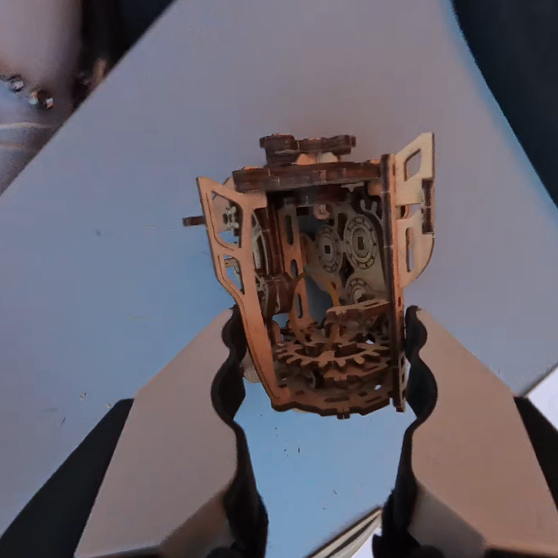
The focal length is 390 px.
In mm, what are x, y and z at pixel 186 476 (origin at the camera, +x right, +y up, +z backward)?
(-17, -37, -71)

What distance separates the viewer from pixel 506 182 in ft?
0.576

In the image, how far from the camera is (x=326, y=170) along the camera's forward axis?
11.8 cm

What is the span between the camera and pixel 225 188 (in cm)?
12.2

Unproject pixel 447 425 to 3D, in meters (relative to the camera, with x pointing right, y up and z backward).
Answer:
(0.036, -0.031, -0.075)

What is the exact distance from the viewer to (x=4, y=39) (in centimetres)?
21.4

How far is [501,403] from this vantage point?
8.0 cm

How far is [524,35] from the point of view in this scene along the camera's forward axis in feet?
0.489

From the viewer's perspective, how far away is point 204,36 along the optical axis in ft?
0.568

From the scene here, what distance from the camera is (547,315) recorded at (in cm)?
18.6

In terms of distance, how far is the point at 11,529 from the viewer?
65mm

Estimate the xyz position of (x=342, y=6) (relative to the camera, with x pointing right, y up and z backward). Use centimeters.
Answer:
(2.7, 10.1, -16.7)
